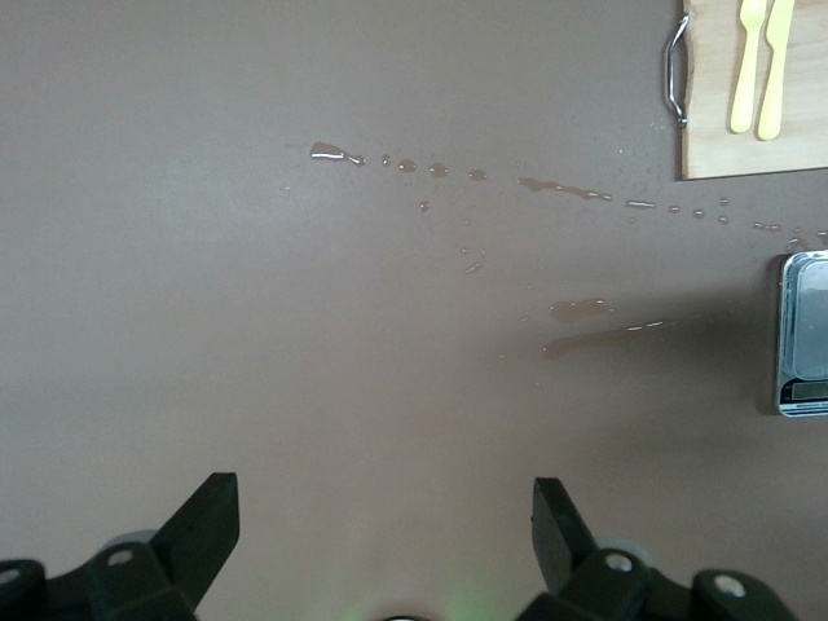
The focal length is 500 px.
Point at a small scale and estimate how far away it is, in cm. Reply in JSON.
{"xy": [804, 294], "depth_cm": 56.9}
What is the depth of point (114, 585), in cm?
9.9
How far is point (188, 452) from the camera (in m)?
0.664
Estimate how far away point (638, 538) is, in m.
0.673
